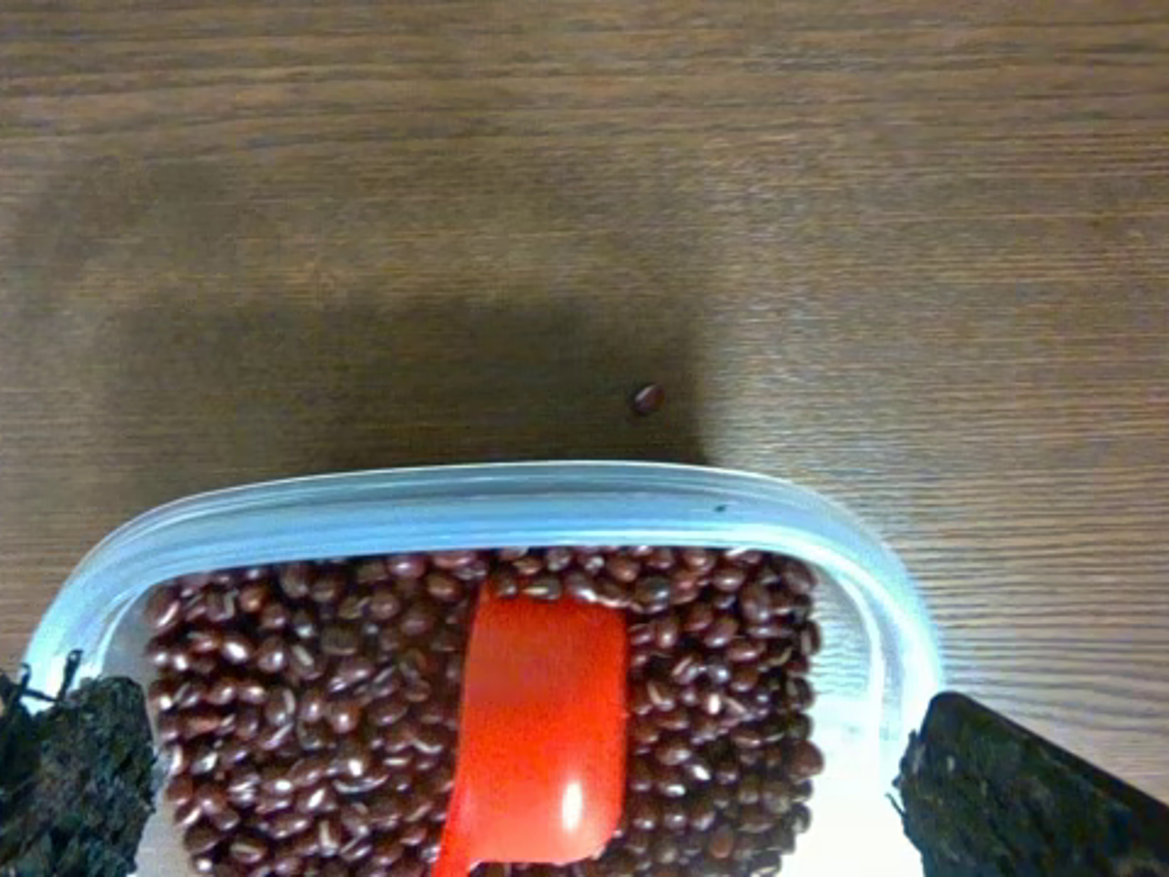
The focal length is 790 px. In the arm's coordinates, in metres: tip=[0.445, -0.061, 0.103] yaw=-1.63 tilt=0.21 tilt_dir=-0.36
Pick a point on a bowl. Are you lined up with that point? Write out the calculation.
Bowl: pixel (495, 503)
Where the gripper would land: (523, 548)
Offset right in the picture: about -0.005 m
Offset up in the picture: about 0.017 m
Picture right, in the arm's axes = (cos(yaw), sin(yaw)) = (cos(-1.63), sin(-1.63)) = (-0.059, -0.998)
Picture up, in the arm's axes = (-sin(yaw), cos(yaw)) = (0.998, -0.059)
Move = offset right * picture right + offset up * picture up = -0.005 * (-0.059, -0.998) + 0.017 * (0.998, -0.059) = (0.017, 0.004) m
Target = tip + move = (0.445, -0.061) + (0.017, 0.004) = (0.462, -0.057) m
Distance to move = sqrt(0.017^2 + 0.004^2) = 0.017 m
Lined up (within 0.02 m)? 0.017 < 0.02, so yes
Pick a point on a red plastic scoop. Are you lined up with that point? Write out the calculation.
Red plastic scoop: pixel (539, 746)
Where the gripper would land: (523, 548)
Offset right in the picture: about 0.002 m
Offset up in the picture: about -0.032 m
Picture right, in the arm's axes = (cos(yaw), sin(yaw)) = (cos(-1.63), sin(-1.63)) = (-0.059, -0.998)
Picture up, in the arm's axes = (-sin(yaw), cos(yaw)) = (0.998, -0.059)
Move = offset right * picture right + offset up * picture up = 0.002 * (-0.059, -0.998) + (-0.032) * (0.998, -0.059) = (-0.032, 0.000) m
Target = tip + move = (0.445, -0.061) + (-0.032, 0.000) = (0.413, -0.061) m
Distance to move = sqrt((-0.032)^2 + 0.000^2) = 0.032 m
Lined up (within 0.02 m)? 0.032 >= 0.02, so no
